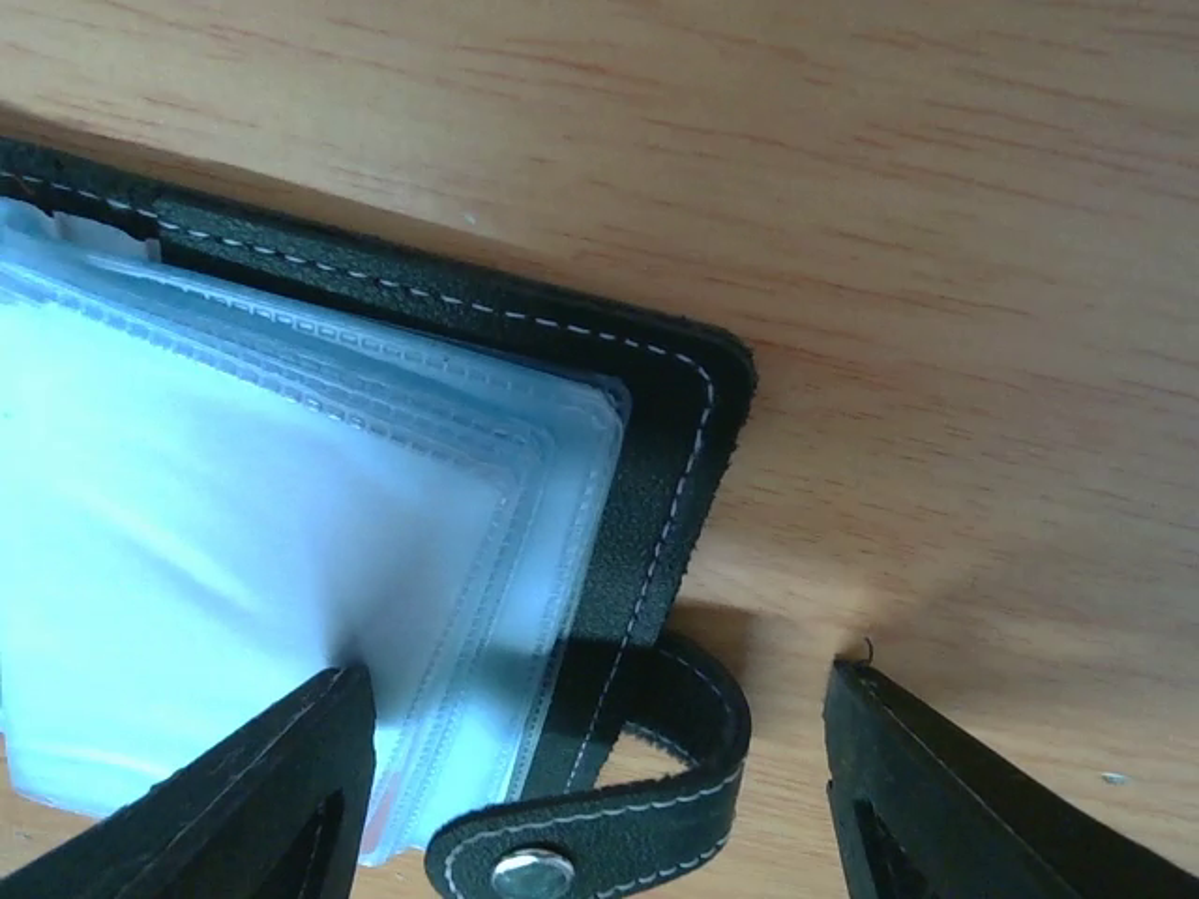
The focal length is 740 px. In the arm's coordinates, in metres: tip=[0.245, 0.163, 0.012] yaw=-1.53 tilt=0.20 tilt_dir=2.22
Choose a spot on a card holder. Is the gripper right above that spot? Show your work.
Card holder: pixel (630, 838)
Where the gripper would land: (599, 705)
Gap right in the picture ≈ 0.007 m
Gap up in the picture ≈ -0.004 m
Picture right, in the arm's axes = (cos(yaw), sin(yaw)) = (cos(-1.53), sin(-1.53)) = (0.041, -0.999)
Picture up, in the arm's axes = (-sin(yaw), cos(yaw)) = (0.999, 0.041)
Move = gap right × picture right + gap up × picture up = 0.007 × (0.041, -0.999) + (-0.004) × (0.999, 0.041) = (-0.004, -0.007) m
Target = tip + move = (0.245, 0.163) + (-0.004, -0.007) = (0.241, 0.156) m
Distance to move = √((-0.004)² + (-0.007)²) = 0.008 m
Lined up (within 0.02 m)? 0.008 < 0.02, so yes
